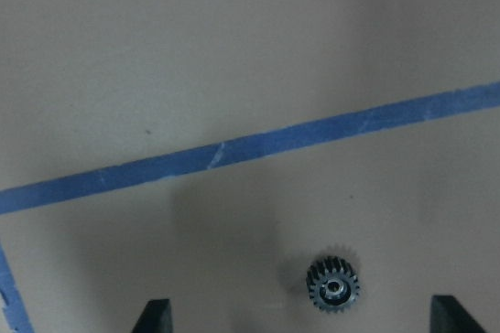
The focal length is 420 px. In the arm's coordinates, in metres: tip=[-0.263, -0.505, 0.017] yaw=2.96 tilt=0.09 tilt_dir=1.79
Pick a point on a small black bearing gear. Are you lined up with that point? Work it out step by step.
Small black bearing gear: at (332, 280)
Going straight down, the gripper lands at: (291, 273)
Offset right in the picture ≈ 0.017 m
Offset up in the picture ≈ -0.001 m
Picture right, in the arm's axes = (cos(yaw), sin(yaw)) = (cos(2.96), sin(2.96)) = (-0.984, 0.181)
Picture up, in the arm's axes = (-sin(yaw), cos(yaw)) = (-0.181, -0.984)
Move = offset right × picture right + offset up × picture up = 0.017 × (-0.984, 0.181) + (-0.001) × (-0.181, -0.984) = (-0.017, 0.004) m
Target = tip + move = (-0.263, -0.505) + (-0.017, 0.004) = (-0.280, -0.501) m
Distance to move = √((-0.017)² + 0.004²) = 0.017 m
Lined up (within 0.02 m)? 0.017 < 0.02, so yes
